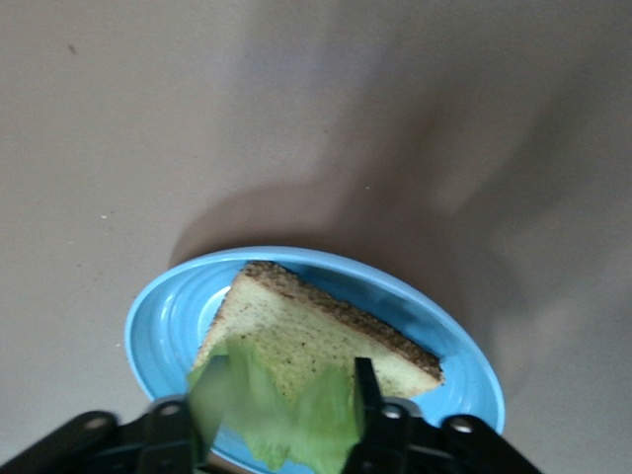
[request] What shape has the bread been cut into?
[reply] A triangle
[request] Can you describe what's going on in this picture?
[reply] A black two-fingered gripper is holding a piece of green, leafy lettuce over a triangular piece of bread on a blue plate. The plate sits on a plain, light greyish surface with a few small specks on it. Soft shadows fall across the surface beyond the plate.
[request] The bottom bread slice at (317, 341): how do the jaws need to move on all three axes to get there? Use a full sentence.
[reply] The arm brings its fingertips to the bottom bread slice at (317, 341) by translating the gripper 1.1 cm to the right, 0.9 cm up and 1.9 cm forward.
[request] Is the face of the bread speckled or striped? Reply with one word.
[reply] Speckled
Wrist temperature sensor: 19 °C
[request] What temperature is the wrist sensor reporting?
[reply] The wrist sensor is reporting 19 °C.
